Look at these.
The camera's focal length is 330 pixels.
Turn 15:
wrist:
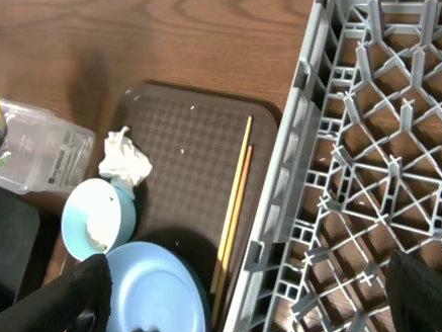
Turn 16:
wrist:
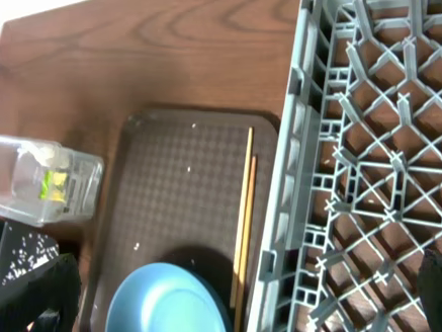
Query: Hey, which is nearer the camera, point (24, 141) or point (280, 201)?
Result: Point (280, 201).
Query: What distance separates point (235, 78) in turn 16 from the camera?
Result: Approx. 49 centimeters.
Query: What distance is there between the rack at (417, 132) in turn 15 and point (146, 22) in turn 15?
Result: Approx. 49 centimeters.
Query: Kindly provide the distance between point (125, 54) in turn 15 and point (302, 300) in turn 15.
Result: Approx. 51 centimeters.
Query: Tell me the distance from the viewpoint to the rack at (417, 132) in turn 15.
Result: Approx. 35 centimeters.
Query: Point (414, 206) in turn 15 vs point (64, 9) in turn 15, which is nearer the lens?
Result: Point (414, 206) in turn 15.
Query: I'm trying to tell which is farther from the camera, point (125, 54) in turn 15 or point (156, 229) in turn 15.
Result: Point (125, 54) in turn 15.
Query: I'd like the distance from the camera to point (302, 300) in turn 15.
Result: Approx. 36 centimeters.
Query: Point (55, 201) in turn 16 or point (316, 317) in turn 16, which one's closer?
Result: Point (316, 317) in turn 16.
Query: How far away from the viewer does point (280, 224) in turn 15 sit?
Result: Approx. 35 centimeters.
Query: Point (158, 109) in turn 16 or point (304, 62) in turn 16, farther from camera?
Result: Point (158, 109) in turn 16.
